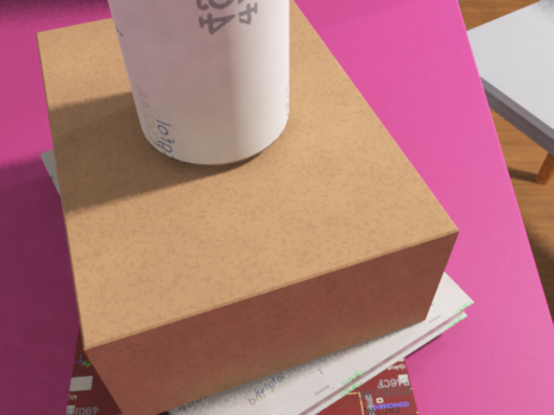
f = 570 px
Q: Work out how much farther the spot at pixel [507, 136] lies from the camera than the spot at pixel [118, 169] does.
A: 1034 mm
Q: Work out how much farther the spot at pixel [300, 1] lies from the camera than the box at pixel [233, 233] does.
A: 287 mm
Q: Work out how much farther the spot at pixel [119, 58] lies from the camera than the spot at pixel [412, 281] does.
A: 55 mm
Q: depth of the spot at pixel [410, 344]
A: 272 mm
Q: The spot at pixel [396, 404] is how far from the camera?
A: 259 mm
